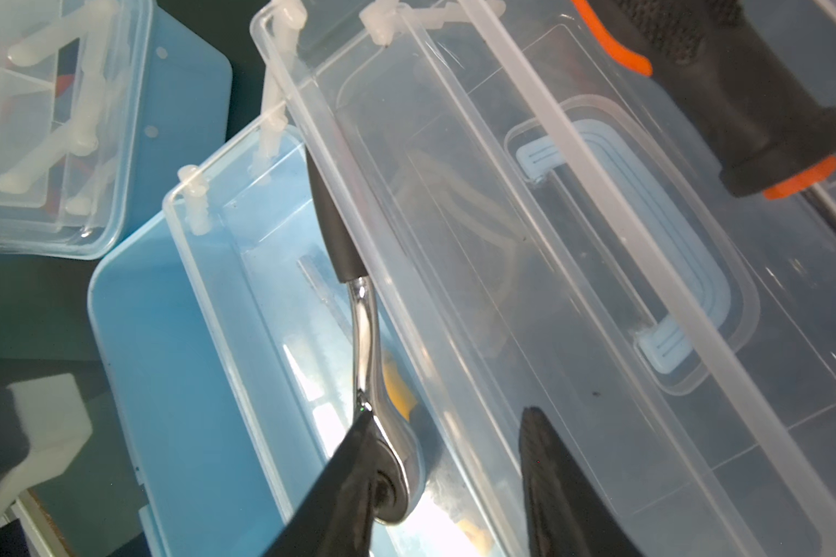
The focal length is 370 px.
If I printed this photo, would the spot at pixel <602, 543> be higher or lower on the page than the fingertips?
The spot at pixel <602, 543> is lower in the photo.
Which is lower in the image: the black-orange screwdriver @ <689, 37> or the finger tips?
The finger tips are lower in the image.
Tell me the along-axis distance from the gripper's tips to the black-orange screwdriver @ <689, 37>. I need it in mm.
Ignoring sideways offset, the black-orange screwdriver @ <689, 37> is ahead of the fingertips along the gripper's axis by 31 millimetres.
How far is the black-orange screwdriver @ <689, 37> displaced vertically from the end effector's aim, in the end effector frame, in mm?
In the tool frame, the up-or-down offset from the tool line to the black-orange screwdriver @ <689, 37> is 87 millimetres up.
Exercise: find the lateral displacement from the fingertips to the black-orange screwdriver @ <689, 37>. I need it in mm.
Measured left/right from the fingertips, the black-orange screwdriver @ <689, 37> sits 58 millimetres right.
